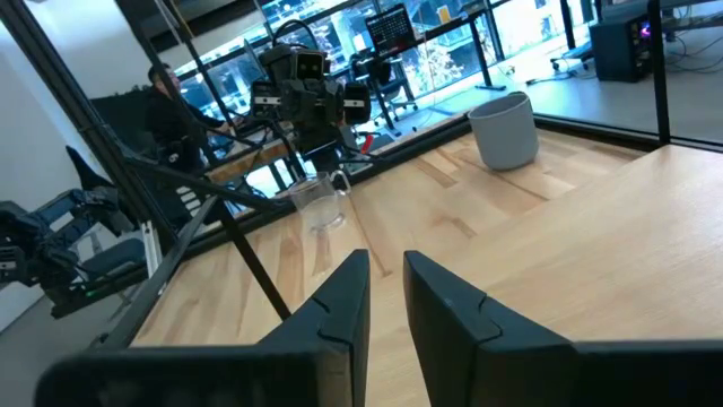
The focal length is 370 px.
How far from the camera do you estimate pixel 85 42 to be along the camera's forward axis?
11.139 ft

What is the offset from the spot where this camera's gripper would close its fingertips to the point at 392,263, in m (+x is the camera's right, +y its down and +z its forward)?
(0.029, 0.055, 0.336)

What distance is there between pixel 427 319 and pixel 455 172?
0.55 m

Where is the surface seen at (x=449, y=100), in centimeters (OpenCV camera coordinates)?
(121.0, -138.2, 497.1)

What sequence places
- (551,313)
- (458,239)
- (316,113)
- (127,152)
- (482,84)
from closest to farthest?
(551,313)
(458,239)
(316,113)
(127,152)
(482,84)

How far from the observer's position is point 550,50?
14.857 ft

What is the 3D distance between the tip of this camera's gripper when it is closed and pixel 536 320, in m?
0.17

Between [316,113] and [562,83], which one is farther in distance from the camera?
[562,83]

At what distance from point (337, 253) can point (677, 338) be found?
0.39 metres

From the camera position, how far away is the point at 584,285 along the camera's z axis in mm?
245

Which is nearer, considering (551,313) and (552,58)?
(551,313)

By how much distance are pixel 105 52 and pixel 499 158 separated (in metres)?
4.13

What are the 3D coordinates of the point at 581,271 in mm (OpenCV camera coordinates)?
(155, 48, 256)

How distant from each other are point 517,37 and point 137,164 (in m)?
5.07

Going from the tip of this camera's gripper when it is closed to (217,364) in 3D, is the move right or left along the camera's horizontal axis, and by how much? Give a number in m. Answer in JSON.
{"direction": "left", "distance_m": 0.024}

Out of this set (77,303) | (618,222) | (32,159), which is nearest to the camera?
(618,222)

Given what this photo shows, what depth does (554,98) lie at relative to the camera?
349.1cm

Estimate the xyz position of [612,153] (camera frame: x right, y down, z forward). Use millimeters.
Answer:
(323, -63, 465)

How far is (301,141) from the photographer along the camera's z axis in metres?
0.70

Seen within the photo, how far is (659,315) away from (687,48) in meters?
4.26

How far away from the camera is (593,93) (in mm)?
3203

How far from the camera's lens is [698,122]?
2.13 metres

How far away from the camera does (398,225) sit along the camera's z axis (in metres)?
0.53

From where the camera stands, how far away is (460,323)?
6.7cm

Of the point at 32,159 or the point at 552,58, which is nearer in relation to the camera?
the point at 32,159

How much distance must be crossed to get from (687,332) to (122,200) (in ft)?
2.69

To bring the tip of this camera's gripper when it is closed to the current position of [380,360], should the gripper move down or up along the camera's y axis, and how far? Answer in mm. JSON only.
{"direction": "down", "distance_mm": 92}
